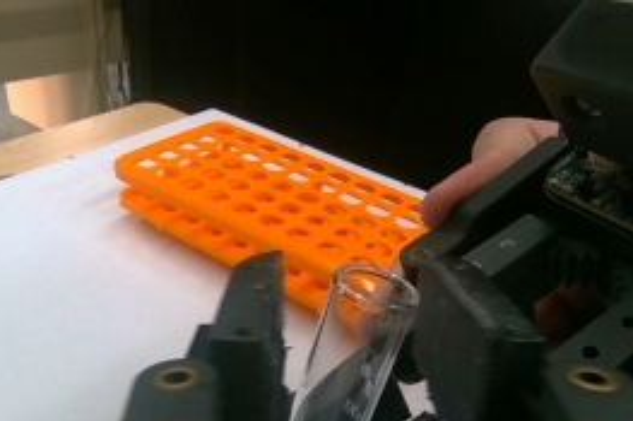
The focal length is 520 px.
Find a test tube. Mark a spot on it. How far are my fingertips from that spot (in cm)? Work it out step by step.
Where the fingertips would meet: pixel (345, 318), depth: about 11.2 cm
Test tube: pixel (359, 342), depth: about 10.8 cm
Forward = object depth - fingertip depth = 10.8 - 11.2 = -0.4 cm
Right of the fingertips: about 0.3 cm
Down from the fingertips: about 0.5 cm
Straight-line distance = sqrt(forward^2 + right^2 + down^2) = sqrt((-0.4)^2 + 0.3^2 + 0.5^2) = 0.7 cm
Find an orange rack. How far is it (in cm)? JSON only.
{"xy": [229, 188], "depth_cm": 36.2}
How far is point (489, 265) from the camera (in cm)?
12.4
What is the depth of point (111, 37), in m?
1.713
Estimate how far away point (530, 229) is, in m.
0.129
